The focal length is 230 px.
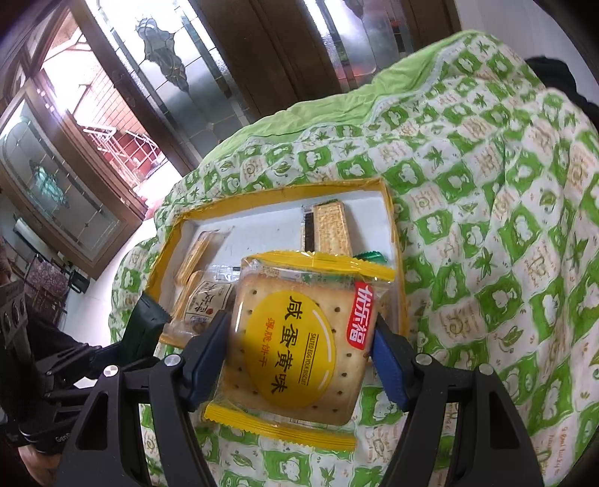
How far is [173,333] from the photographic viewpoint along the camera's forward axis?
0.217 m

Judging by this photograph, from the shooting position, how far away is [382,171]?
246mm

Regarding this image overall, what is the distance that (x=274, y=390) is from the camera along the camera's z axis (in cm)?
9.2

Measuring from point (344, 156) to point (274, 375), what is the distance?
0.262 metres

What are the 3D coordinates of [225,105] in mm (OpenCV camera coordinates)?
(-353, -707, 907)

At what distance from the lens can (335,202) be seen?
0.249 meters

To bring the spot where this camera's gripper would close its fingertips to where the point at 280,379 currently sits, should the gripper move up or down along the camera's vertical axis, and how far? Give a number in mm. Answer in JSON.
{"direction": "down", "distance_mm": 21}

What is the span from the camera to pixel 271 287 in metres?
0.105

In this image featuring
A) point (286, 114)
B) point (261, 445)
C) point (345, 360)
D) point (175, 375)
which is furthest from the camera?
point (286, 114)

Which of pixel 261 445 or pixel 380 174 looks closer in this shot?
pixel 261 445

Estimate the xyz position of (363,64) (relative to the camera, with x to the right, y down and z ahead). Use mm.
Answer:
(267, -760, 680)

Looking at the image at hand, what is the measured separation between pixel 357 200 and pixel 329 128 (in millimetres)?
183

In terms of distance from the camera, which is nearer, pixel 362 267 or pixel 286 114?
pixel 362 267

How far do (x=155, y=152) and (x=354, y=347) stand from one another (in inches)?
170.26

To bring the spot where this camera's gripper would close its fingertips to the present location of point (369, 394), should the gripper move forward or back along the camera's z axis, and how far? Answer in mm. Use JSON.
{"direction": "forward", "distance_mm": 27}

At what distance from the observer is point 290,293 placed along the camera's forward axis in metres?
0.103

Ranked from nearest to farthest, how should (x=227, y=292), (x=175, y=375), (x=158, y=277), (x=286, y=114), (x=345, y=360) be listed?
1. (x=175, y=375)
2. (x=345, y=360)
3. (x=227, y=292)
4. (x=158, y=277)
5. (x=286, y=114)

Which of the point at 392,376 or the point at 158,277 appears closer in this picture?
the point at 392,376

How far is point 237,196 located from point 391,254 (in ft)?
0.654

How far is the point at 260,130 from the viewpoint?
47.0cm

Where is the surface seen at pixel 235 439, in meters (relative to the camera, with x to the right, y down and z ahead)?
(-0.060, 0.179, 0.158)

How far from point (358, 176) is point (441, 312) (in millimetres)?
180

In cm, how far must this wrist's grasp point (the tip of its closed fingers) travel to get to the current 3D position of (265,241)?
16.5

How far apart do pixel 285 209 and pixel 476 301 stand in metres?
0.244

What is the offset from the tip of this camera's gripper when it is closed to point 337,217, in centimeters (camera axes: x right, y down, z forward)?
(3.9, -7.1, 10.2)

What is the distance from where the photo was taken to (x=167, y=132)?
40.42 inches

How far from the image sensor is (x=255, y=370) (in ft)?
0.312
